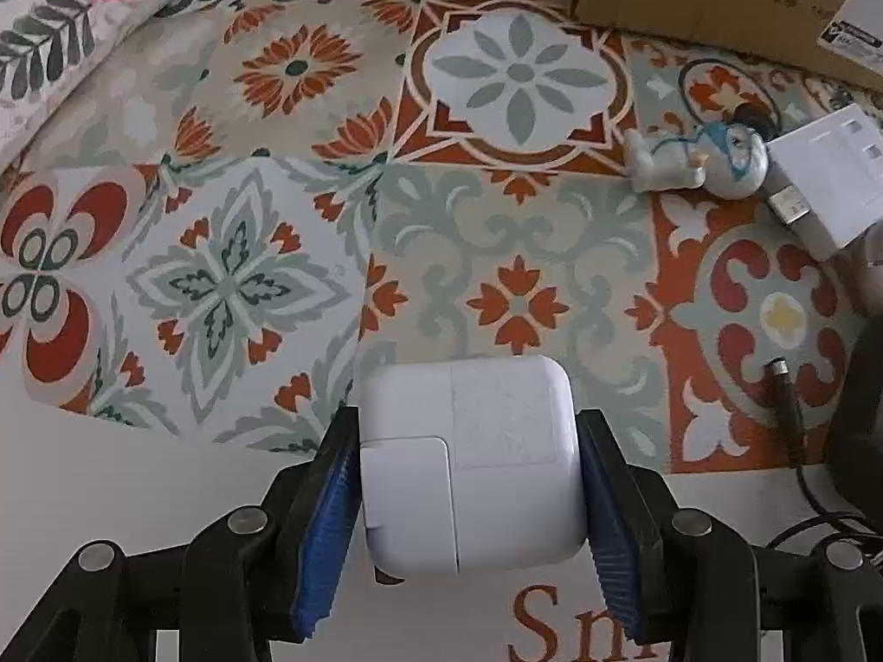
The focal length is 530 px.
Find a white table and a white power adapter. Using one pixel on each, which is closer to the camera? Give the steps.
White table: at (42, 523), depth ≈ 12.5 cm
White power adapter: at (468, 463), depth ≈ 9.6 cm
Depths: 9.6 < 12.5
Closer to the camera: white power adapter
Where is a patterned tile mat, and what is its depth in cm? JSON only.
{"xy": [267, 186], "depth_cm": 17.7}
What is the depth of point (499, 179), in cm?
18.0
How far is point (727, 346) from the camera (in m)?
0.16
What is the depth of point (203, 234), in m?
0.17
